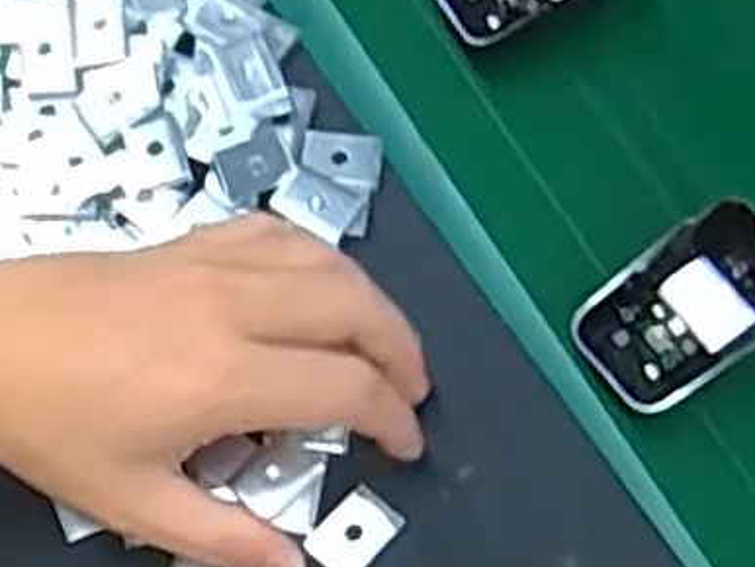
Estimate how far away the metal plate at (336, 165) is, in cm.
42.0
